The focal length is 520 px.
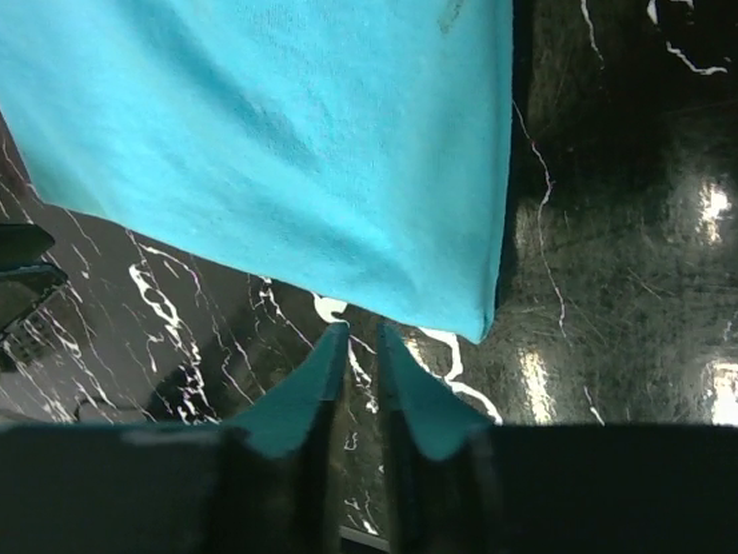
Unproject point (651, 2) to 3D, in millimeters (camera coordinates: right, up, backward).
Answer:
(63, 61, -114)

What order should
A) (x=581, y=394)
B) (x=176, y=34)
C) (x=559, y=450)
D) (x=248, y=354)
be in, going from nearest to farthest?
1. (x=559, y=450)
2. (x=176, y=34)
3. (x=581, y=394)
4. (x=248, y=354)

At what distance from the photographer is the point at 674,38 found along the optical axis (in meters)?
0.12

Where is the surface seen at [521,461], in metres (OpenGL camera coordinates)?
(0.010, -0.013, -0.036)

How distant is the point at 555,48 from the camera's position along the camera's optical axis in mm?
128

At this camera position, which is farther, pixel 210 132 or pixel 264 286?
pixel 264 286

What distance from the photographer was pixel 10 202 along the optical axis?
319 mm

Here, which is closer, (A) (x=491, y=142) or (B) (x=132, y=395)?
(A) (x=491, y=142)

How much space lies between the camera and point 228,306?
264 millimetres

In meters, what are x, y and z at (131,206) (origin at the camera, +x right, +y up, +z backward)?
(-0.104, 0.031, -0.228)

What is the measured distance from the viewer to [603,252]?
15.2 cm

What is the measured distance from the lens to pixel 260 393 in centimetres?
30.0

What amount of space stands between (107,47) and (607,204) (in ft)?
0.58

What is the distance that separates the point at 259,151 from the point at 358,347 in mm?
99

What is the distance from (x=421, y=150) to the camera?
146 mm

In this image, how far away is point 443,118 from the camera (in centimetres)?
13.9

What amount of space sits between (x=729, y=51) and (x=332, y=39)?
95mm

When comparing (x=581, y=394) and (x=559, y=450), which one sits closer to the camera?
(x=559, y=450)

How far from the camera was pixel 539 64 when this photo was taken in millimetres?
132

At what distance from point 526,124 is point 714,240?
5.8cm

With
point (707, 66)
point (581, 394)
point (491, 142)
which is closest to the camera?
point (707, 66)

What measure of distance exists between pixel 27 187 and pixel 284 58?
22.7 cm

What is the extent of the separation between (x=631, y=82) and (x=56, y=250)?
1.080 feet
